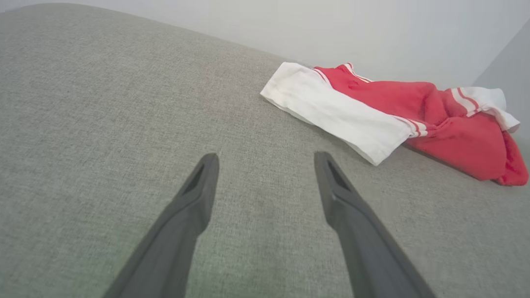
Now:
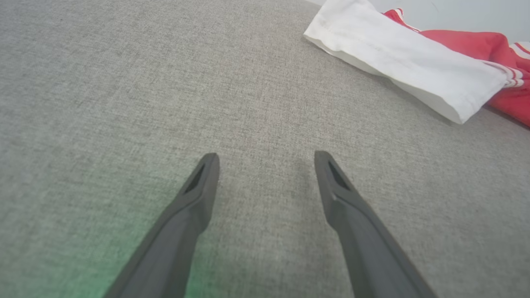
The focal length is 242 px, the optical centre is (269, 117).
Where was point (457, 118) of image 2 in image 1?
[372, 161]
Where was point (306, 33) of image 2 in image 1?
[261, 93]
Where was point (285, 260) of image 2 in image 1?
[226, 273]
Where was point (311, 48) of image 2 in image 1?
[266, 106]
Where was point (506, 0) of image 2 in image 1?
[450, 46]
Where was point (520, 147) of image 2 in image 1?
[431, 182]
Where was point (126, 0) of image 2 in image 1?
[119, 71]
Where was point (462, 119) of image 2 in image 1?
[376, 162]
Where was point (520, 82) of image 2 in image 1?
[424, 133]
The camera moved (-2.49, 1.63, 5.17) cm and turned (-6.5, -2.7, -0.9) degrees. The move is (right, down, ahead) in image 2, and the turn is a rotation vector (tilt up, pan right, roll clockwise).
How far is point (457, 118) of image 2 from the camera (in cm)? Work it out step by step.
In image 1: (372, 161)
Lens distortion: small
Corrected for the turn = (372, 161) rotated by (6.5, 2.7, 0.9) degrees = (384, 135)
Shift in x = 384 - 457 = -73 px
Pixels from centre = 384 - 269 = 115 px
Depth = (focal length * move right - pixels from centre * move ahead) / shift = (242 * (-2.49) - 115 * 5.17) / (-73) = (-602.58 - 594.55) / (-73) = -1197.13 / (-73) = 16.4 cm
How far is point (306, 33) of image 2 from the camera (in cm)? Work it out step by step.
In image 1: (261, 93)
Lens distortion: small
Corrected for the turn = (261, 93) rotated by (6.5, 2.7, 0.9) degrees = (273, 65)
Shift in x = 273 - 306 = -33 px
Pixels from centre = 273 - 269 = 4 px
Depth = (focal length * move right - pixels from centre * move ahead) / shift = (242 * (-2.49) - 4 * 5.17) / (-33) = (-602.58 - 20.68) / (-33) = -623.26 / (-33) = 18.9 cm
